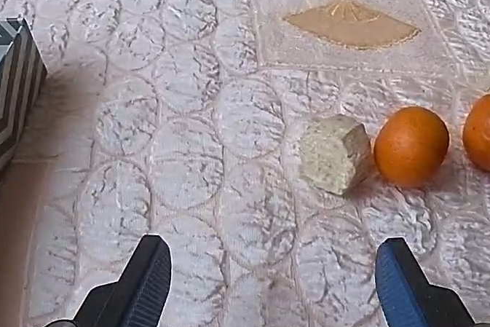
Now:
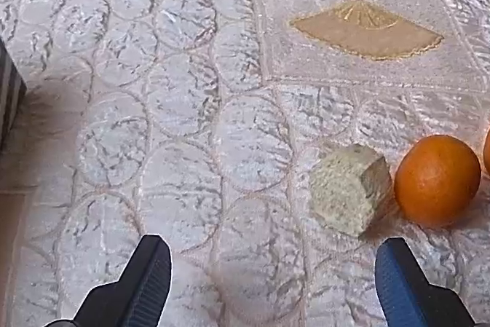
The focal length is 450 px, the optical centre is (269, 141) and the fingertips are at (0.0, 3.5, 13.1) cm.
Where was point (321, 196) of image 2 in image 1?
[310, 160]
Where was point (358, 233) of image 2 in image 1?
[342, 191]
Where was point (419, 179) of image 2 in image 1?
[396, 147]
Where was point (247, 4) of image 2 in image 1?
[244, 2]
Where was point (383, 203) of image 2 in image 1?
[363, 164]
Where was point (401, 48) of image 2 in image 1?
[381, 39]
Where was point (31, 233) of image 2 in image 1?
[53, 194]
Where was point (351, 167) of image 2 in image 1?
[334, 132]
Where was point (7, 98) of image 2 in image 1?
[31, 80]
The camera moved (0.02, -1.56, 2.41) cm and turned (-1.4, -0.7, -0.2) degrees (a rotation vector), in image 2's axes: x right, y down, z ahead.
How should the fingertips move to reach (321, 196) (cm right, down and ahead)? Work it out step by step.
Match in image 1: (310, 160)
Lens distortion: small
With the camera's turn undone = (310, 160) rotated by (1.4, 0.7, 0.2) degrees = (315, 149)
Parallax in y = 149 - 196 = -47 px
Pixels from centre = 149 - 141 = 8 px
Depth = (focal length * move down - pixels from centre * move ahead) / parallax = (450 * (-1.56) - 8 * 2.41) / (-47) = (-702 - 19.28) / (-47) = -721.28 / (-47) = 15.3 cm
Right of the camera = (x - centre x) * depth / focal length = (321 - 269) * 15.3 / 450 = 1.8 cm
Down from the camera = (y - centre y) * depth / focal length = (196 - 141) * 15.3 / 450 = 1.9 cm
From the fingertips = (right, down, depth) - fingertips = (1.8, 1.9, 15.3) - (0.0, 3.5, 13.1) = (1.8, -1.6, 2.2) cm
Between the fingers? no
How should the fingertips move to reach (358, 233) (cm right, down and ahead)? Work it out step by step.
Match in image 1: (342, 191)
Lens distortion: small
With the camera's turn undone = (342, 191) rotated by (1.4, 0.7, 0.2) degrees = (347, 180)
Parallax in y = 180 - 233 = -53 px
Pixels from centre = 180 - 141 = 39 px
Depth = (focal length * move down - pixels from centre * move ahead) / parallax = (450 * (-1.56) - 39 * 2.41) / (-53) = (-702 - 93.99) / (-53) = -795.99 / (-53) = 15.0 cm
Right of the camera = (x - centre x) * depth / focal length = (358 - 269) * 15.0 / 450 = 3.0 cm
Down from the camera = (y - centre y) * depth / focal length = (233 - 141) * 15.0 / 450 = 3.1 cm
From the fingertips = (right, down, depth) - fingertips = (3.0, 3.1, 15.0) - (0.0, 3.5, 13.1) = (3.0, -0.4, 1.9) cm
Between the fingers? no
